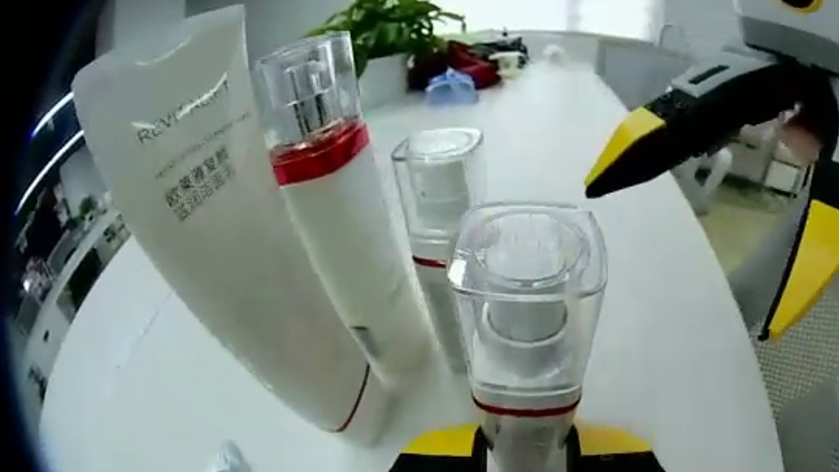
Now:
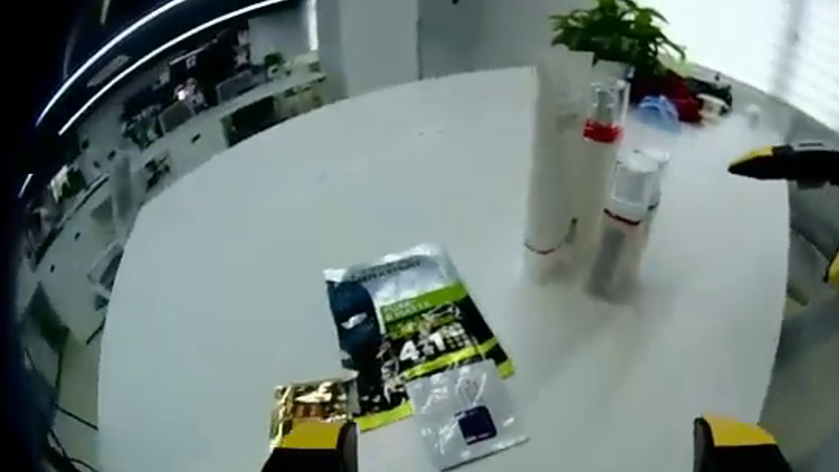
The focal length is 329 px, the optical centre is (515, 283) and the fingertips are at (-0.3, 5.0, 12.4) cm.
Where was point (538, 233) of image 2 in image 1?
[325, 411]
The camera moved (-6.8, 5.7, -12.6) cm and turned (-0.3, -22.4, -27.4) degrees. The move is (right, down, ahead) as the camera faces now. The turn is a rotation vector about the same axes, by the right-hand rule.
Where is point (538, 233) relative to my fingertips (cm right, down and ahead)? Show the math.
Match in image 1: (325, 411)
Lens distortion: too large to triangulate
Estimated depth ≈ 25.5 cm
Right of the camera = (x - centre x) · depth / focal length = (538 - 515) · 25.5 / 329 = 1.8 cm
Down from the camera = (y - centre y) · depth / focal length = (233 - 283) · 25.5 / 329 = -3.9 cm
Offset = (right, down, depth) - fingertips = (1.8, -3.9, 25.5) - (-0.3, 5.0, 12.4) = (2.1, -8.9, 13.1) cm
Between the fingers? no
